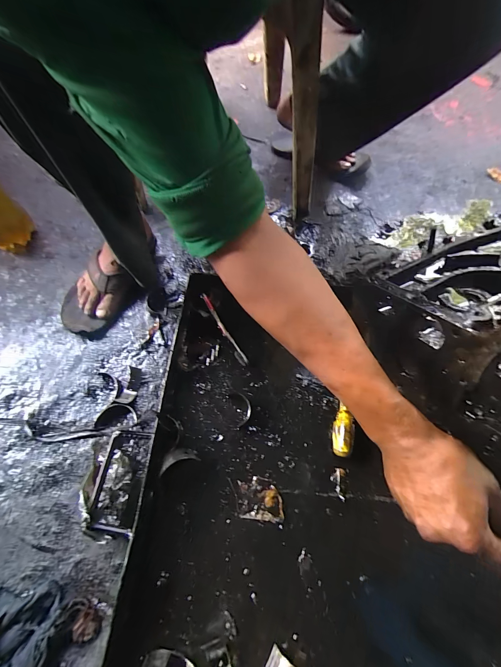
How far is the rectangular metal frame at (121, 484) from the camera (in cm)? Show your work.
Endpoints: (124, 430), (102, 535)
True span ≈ 15.1 cm
Span in the image = √((124 - 102)² + (535 - 430)²) = 107 px
Focal length ≈ 290 px
Depth = focal length × true span / span in the image = 290 × 15.1 / 107 = 40.9 cm
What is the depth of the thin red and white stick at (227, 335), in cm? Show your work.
Endpoints: (202, 295), (246, 366)
True span ≈ 15.9 cm
Span in the image = √((246 - 202)² + (366 - 295)²) = 84 px
Depth = focal length × true span / span in the image = 290 × 15.9 / 84 = 54.9 cm
